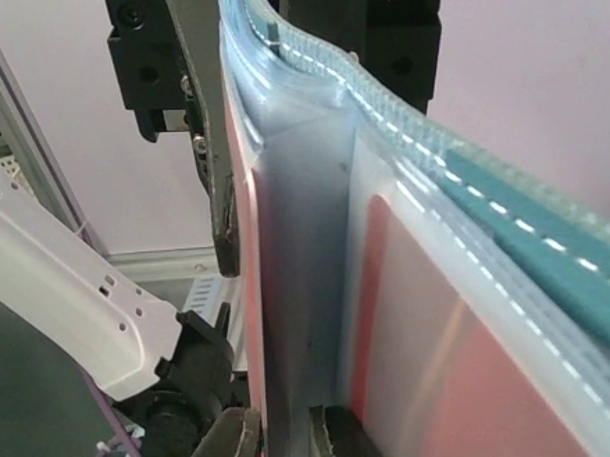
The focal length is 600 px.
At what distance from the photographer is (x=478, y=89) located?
59.5 cm

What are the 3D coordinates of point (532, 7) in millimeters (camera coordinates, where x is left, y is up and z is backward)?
(-205, 199, -543)

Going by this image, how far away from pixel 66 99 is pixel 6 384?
0.327 meters

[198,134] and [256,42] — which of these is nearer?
[256,42]

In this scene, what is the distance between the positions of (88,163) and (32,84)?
0.111 meters

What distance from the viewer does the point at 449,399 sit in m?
0.070

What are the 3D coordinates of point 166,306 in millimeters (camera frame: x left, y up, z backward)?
(101, -57, -431)

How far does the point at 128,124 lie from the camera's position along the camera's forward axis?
680 millimetres

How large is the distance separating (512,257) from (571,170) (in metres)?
0.629

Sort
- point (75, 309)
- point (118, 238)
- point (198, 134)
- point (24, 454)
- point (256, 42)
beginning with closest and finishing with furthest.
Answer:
1. point (256, 42)
2. point (198, 134)
3. point (75, 309)
4. point (24, 454)
5. point (118, 238)

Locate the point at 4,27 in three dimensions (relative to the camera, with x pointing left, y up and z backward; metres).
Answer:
(0.323, 0.217, -0.625)

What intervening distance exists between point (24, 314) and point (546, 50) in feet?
1.642

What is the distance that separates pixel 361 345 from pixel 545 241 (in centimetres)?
3.3

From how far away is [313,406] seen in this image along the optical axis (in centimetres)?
9.5

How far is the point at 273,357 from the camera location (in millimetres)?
90

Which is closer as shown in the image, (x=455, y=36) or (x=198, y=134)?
(x=198, y=134)

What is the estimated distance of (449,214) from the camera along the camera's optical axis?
2.63 inches

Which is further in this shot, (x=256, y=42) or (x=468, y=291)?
(x=256, y=42)

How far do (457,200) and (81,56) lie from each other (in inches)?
25.56

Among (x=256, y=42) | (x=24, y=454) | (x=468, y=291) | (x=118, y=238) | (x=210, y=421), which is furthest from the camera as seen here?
(x=118, y=238)

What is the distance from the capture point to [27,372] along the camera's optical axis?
65.6 centimetres

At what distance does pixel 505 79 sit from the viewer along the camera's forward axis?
0.586m

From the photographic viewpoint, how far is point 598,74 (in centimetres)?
57.2
